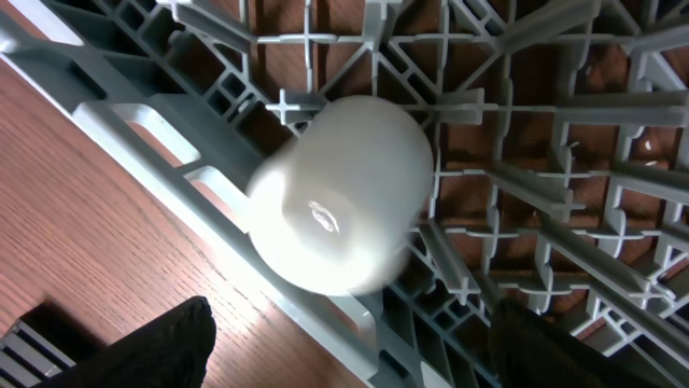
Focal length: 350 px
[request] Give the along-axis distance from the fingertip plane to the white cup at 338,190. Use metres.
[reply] 0.045 metres
